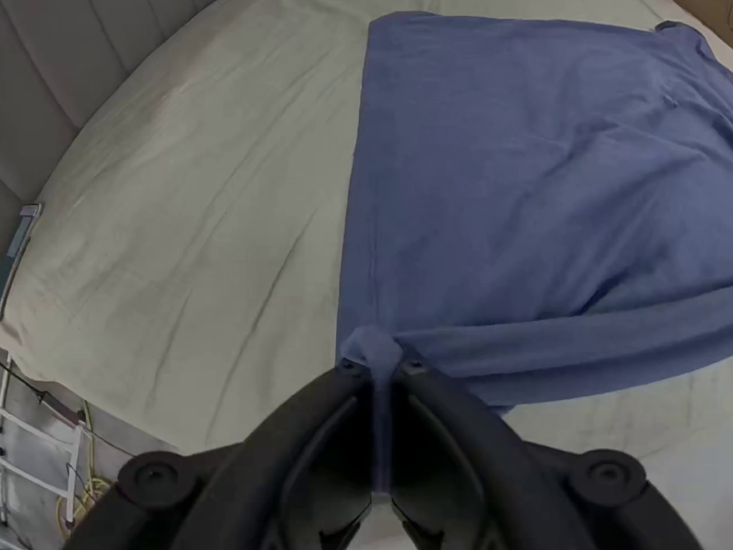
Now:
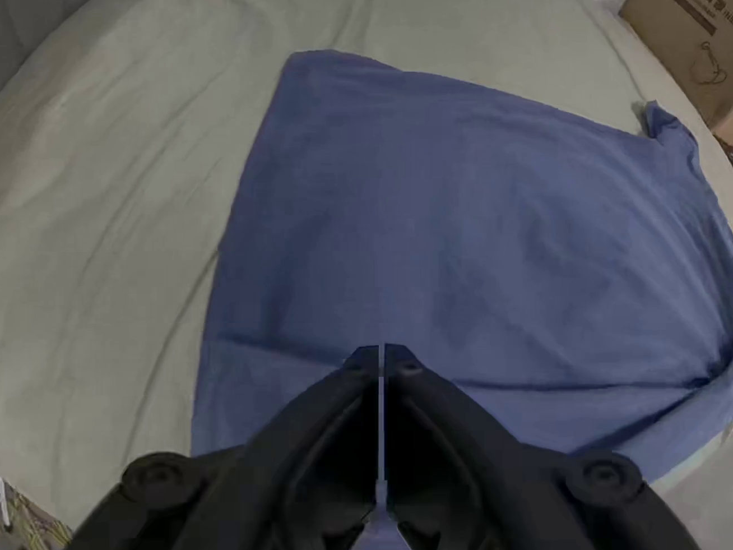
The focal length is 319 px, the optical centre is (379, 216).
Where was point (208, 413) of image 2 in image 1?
[352, 273]
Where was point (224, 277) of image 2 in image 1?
[364, 169]
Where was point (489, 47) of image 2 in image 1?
[542, 17]
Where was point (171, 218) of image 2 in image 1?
[310, 139]
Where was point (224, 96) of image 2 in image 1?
[337, 64]
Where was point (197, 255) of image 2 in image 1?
[337, 158]
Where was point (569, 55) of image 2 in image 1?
[612, 19]
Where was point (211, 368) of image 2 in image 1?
[356, 234]
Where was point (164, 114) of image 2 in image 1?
[287, 80]
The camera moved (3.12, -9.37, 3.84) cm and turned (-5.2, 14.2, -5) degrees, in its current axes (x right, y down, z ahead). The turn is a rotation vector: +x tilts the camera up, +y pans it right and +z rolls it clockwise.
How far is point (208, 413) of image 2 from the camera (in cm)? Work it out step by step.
Same point in image 1: (352, 273)
Lens distortion: too large to triangulate
Estimated depth: about 13.6 cm
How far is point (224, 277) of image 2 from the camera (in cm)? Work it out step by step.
Same point in image 1: (364, 169)
Lens distortion: too large to triangulate
Estimated depth: about 17.5 cm
